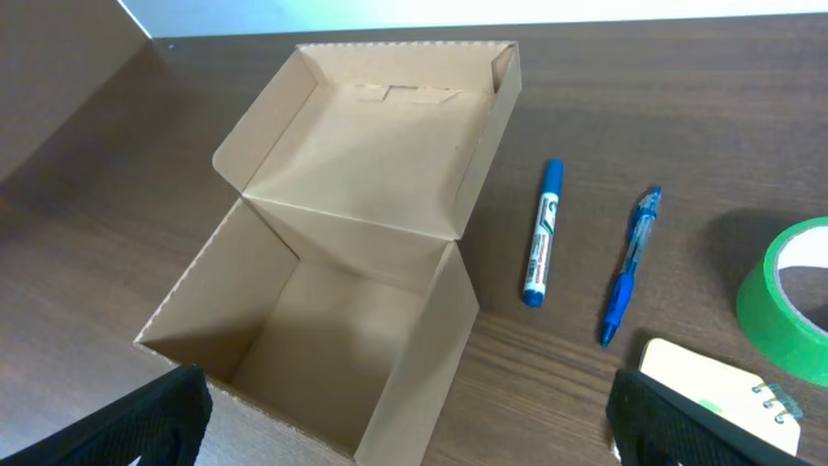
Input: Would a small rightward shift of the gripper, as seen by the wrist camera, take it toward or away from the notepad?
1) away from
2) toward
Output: 2
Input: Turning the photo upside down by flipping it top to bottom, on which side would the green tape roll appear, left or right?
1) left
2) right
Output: 2
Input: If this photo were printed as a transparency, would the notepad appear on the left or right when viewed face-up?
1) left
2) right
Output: 2
